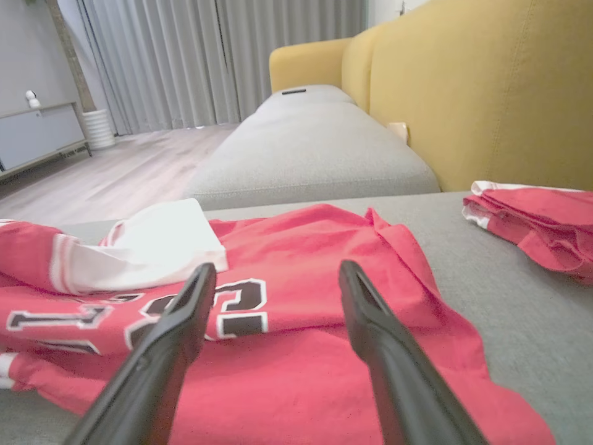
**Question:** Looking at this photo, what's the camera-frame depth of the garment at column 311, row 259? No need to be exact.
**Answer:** 25 cm

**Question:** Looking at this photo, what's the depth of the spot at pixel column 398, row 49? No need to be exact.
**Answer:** 104 cm

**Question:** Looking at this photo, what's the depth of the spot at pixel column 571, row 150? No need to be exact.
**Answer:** 51 cm

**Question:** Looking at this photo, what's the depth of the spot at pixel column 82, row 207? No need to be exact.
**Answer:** 159 cm

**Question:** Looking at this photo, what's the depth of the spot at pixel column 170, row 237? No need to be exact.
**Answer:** 26 cm

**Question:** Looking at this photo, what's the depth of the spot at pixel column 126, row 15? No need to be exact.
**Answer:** 326 cm

